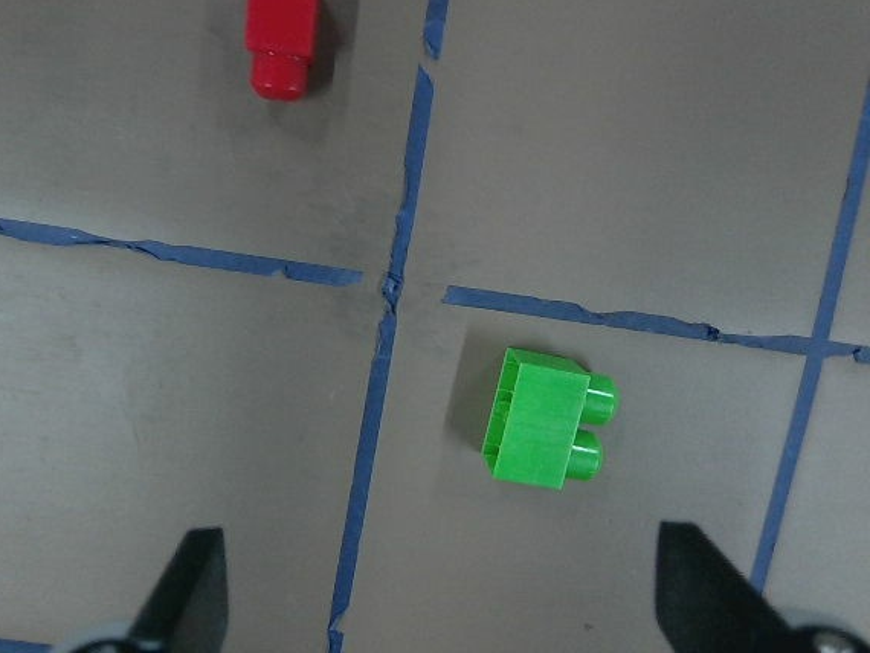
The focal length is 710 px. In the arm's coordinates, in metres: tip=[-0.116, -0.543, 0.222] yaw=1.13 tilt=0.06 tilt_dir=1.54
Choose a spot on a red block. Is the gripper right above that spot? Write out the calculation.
Red block: at (281, 11)
Going straight down, the gripper lands at: (386, 357)
Error right in the image ≈ -0.047 m
Error up in the image ≈ 0.169 m
Image right, in the arm's axes = (cos(yaw), sin(yaw)) = (cos(1.13), sin(1.13)) = (0.427, 0.904)
Image up, in the arm's axes = (-sin(yaw), cos(yaw)) = (-0.904, 0.427)
Move = error right · image right + error up · image up = -0.047 · (0.427, 0.904) + 0.169 · (-0.904, 0.427) = (-0.173, 0.030) m
New position = tip + move = (-0.116, -0.543) + (-0.173, 0.030) = (-0.289, -0.513) m
Distance to move = √((-0.173)² + 0.030²) = 0.176 m
Lined up (within 0.02 m)? 0.176 ≥ 0.02, so no
